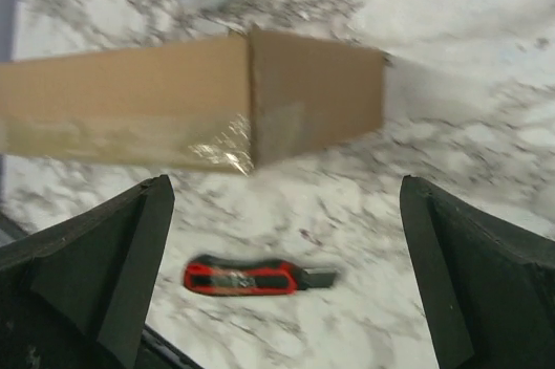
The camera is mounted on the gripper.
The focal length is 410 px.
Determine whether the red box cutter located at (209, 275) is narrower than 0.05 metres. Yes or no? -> Yes
